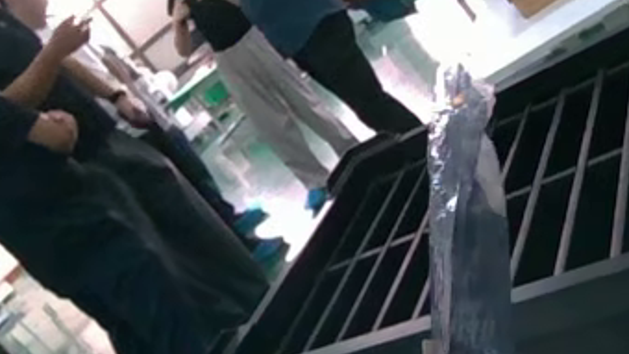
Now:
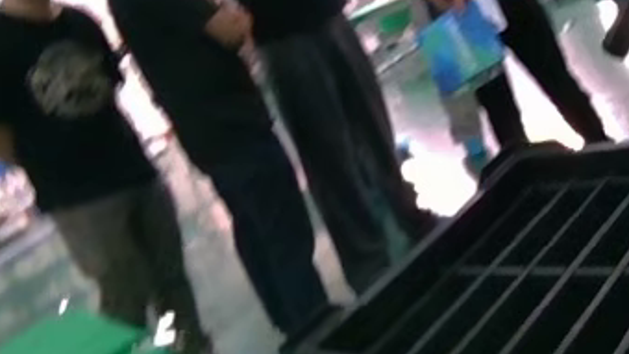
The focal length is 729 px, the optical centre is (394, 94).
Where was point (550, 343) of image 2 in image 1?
[419, 293]
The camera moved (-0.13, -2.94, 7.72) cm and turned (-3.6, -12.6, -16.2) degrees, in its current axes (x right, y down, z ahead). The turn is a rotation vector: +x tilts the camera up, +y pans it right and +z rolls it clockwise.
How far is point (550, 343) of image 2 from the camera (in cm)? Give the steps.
Same point in image 1: (419, 293)
Lens distortion: small
Corrected for the turn = (419, 293) rotated by (3.6, 12.6, 16.2) degrees = (528, 271)
Shift in y = 271 - 343 = -72 px
Pixels from centre = 271 - 94 = 177 px
Depth = (focal length * move down - pixels from centre * move ahead) / shift = (729 * (-2.94) - 177 * 7.72) / (-72) = (-2143.26 - 1366.44) / (-72) = -3509.7 / (-72) = 48.7 cm
